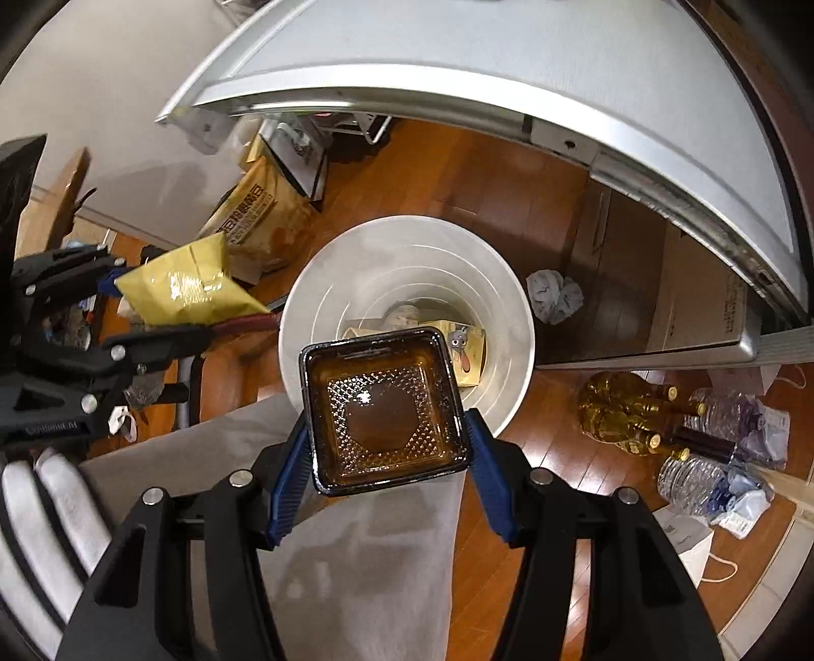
In this photo, of the round white waste bucket and the square brown plastic tray, the more distant one is the round white waste bucket.
Side to side, the width of the square brown plastic tray is about 5.4 cm.
Measured in 3D, the distance from the round white waste bucket @ (385, 262) to the square brown plastic tray @ (382, 400) is 31.6 cm.
